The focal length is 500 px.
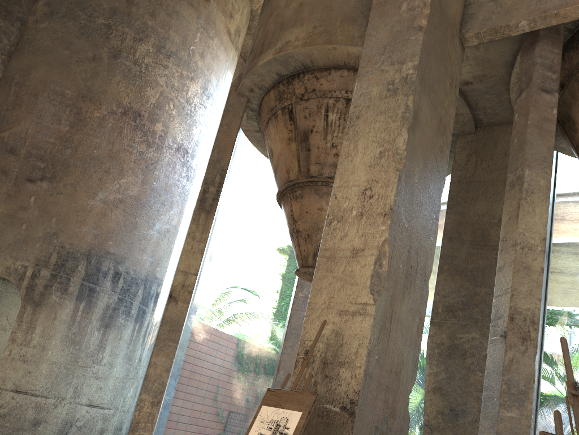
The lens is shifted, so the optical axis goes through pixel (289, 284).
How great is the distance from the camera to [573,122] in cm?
619

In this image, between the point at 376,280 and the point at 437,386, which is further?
the point at 437,386

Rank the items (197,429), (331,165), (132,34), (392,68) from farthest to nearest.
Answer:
(197,429) > (132,34) > (331,165) > (392,68)

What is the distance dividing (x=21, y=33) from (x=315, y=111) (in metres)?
6.62

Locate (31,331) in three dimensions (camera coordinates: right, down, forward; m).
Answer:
(-4.37, 0.78, 8.41)

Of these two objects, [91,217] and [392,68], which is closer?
[392,68]

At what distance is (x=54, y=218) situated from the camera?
8.84 m

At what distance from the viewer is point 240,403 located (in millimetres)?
36973

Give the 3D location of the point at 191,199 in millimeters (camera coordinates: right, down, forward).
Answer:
(-2273, -1994, 11581)

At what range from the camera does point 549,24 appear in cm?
504

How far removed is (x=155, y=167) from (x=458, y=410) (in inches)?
288

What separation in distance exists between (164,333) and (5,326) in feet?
10.6

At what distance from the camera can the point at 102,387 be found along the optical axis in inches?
365

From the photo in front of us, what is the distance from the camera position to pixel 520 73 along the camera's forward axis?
5692 mm

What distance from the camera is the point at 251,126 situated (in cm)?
915

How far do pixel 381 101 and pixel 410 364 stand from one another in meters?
2.41

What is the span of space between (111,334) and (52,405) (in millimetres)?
1585

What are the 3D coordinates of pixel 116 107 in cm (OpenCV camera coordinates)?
(-335, -343, 965)

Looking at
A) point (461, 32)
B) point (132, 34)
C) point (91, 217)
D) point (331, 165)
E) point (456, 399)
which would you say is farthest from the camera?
point (132, 34)

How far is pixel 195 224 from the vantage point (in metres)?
7.66

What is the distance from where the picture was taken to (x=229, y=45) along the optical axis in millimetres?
12145

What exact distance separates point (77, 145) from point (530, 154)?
770cm

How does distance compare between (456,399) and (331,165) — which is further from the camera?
(331,165)
